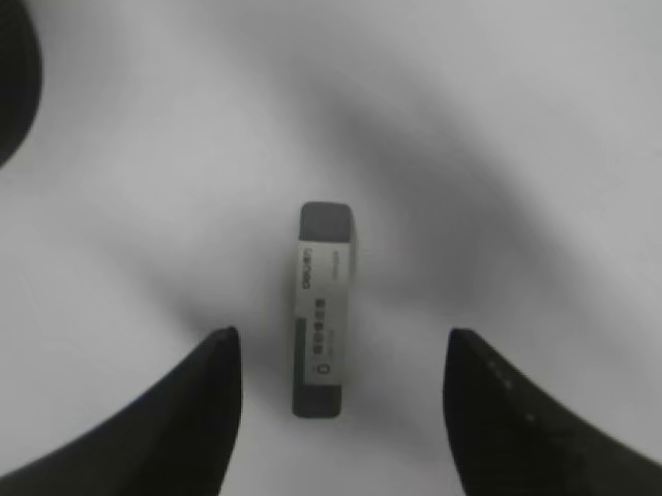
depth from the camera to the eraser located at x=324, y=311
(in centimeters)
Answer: approximately 15.6 cm
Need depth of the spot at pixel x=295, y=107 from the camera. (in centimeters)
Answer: approximately 15.8 cm
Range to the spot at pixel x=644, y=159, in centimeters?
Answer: approximately 16.5 cm
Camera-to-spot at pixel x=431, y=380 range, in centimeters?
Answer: approximately 17.2 cm
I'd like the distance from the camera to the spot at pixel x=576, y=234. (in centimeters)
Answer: approximately 16.8 cm
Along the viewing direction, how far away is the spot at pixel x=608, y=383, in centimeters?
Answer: approximately 17.6 cm
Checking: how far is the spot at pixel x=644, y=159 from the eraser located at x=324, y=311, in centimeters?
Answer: approximately 11.4 cm
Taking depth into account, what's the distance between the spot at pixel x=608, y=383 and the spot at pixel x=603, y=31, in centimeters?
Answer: approximately 11.6 cm
